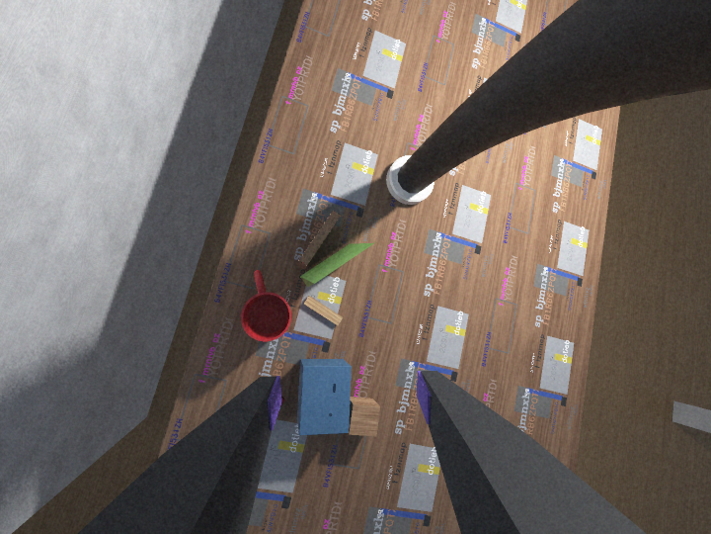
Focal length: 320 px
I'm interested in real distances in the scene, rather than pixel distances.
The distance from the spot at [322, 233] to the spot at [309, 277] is 72 mm.
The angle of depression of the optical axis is 76 deg.
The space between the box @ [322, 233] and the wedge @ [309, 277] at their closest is 5 mm.
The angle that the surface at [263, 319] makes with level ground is 0 deg.
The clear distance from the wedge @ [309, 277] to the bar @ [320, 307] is 14 mm.
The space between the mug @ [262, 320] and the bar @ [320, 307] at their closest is 25 mm.
